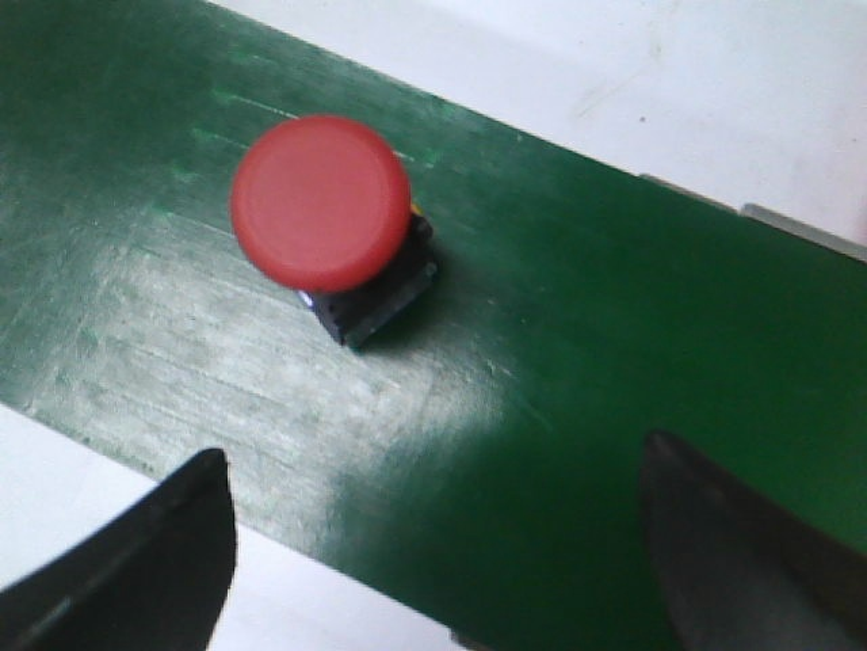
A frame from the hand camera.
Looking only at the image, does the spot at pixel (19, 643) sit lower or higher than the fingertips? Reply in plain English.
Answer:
The spot at pixel (19, 643) is lower in the image.
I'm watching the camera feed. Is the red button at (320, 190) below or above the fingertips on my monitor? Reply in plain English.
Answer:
In the picture, the red button at (320, 190) is above the fingertips.
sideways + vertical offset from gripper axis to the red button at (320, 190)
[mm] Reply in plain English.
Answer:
Correction is 25 millimetres to the left and 46 millimetres up.
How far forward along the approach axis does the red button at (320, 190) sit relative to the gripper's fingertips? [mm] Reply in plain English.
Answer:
Around 38 millimetres forward.
